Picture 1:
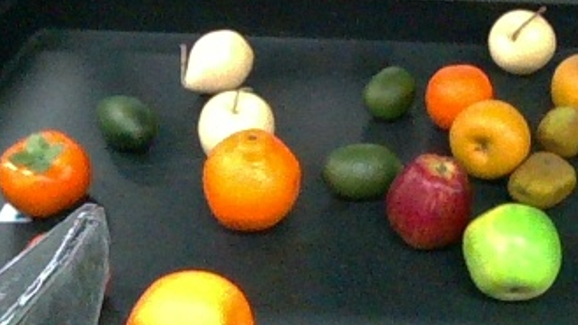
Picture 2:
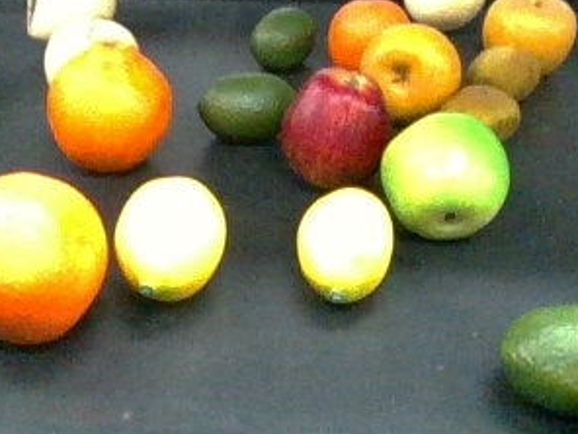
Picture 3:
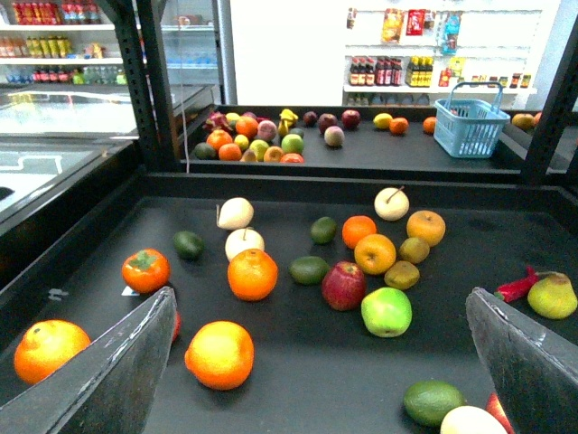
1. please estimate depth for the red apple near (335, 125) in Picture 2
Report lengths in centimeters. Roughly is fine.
58
